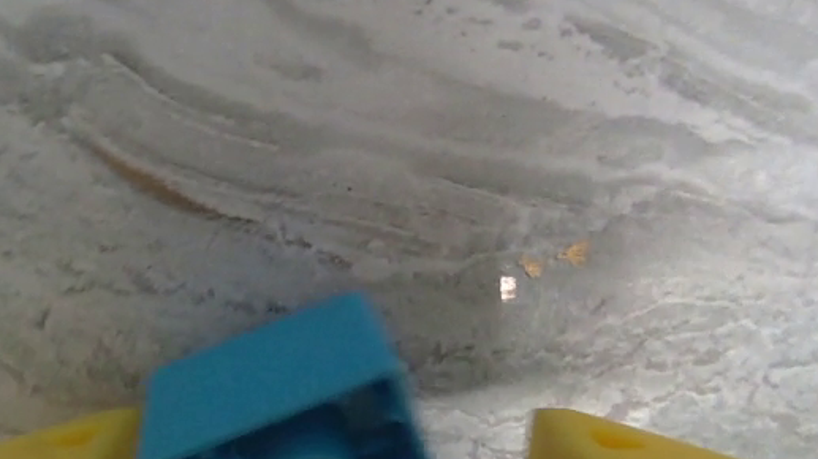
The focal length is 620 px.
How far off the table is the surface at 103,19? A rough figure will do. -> approximately 0 inches
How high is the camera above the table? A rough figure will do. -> approximately 3 inches
